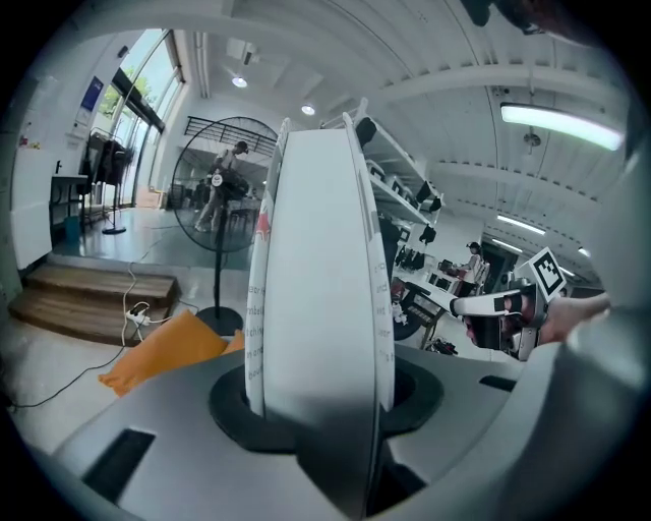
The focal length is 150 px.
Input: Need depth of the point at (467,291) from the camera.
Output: 96.8 inches.
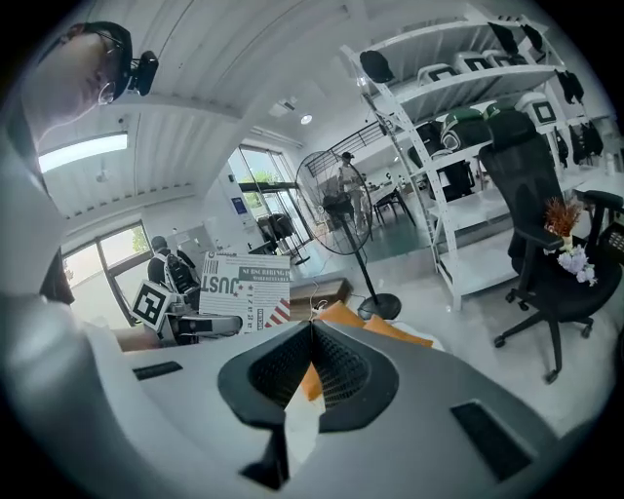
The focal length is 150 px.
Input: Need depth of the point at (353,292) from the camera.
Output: 69.6 inches.
